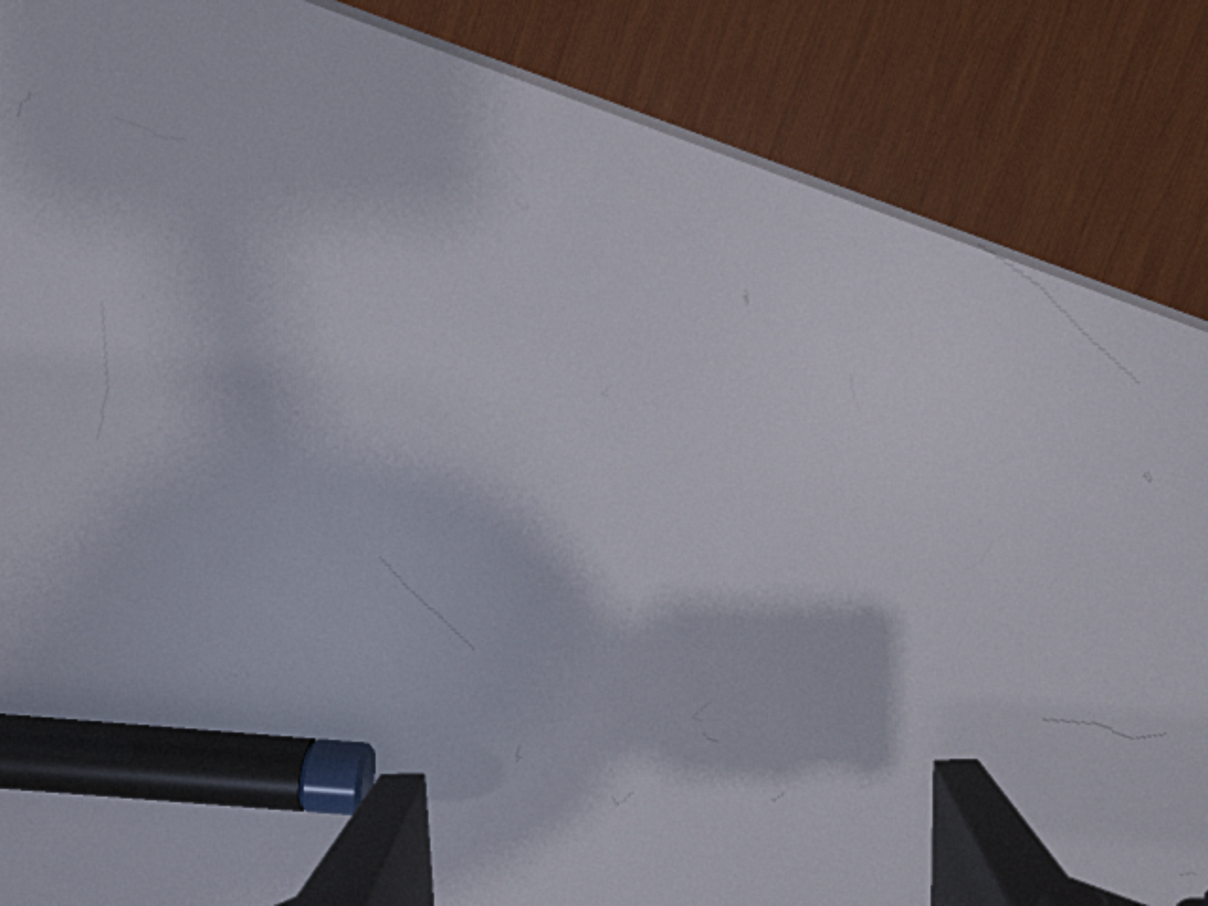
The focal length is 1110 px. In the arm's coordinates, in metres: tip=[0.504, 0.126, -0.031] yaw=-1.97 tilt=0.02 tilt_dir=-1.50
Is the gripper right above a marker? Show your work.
Marker: pixel (123, 759)
Going straight down, the gripper lands at: (673, 716)
Gap right in the picture ≈ -0.090 m
Gap up in the picture ≈ 0.001 m
Picture right, in the arm's axes = (cos(yaw), sin(yaw)) = (cos(-1.97), sin(-1.97)) = (-0.389, -0.921)
Picture up, in the arm's axes = (-sin(yaw), cos(yaw)) = (0.921, -0.389)
Move = gap right × picture right + gap up × picture up = -0.090 × (-0.389, -0.921) + 0.001 × (0.921, -0.389) = (0.036, 0.083) m
Goal = tip + move = (0.504, 0.126) + (0.036, 0.083) = (0.540, 0.209) m
Distance to move = √(0.036² + 0.083²) = 0.090 m
Lined up (within 0.02 m)? 0.090 ≥ 0.02, so no
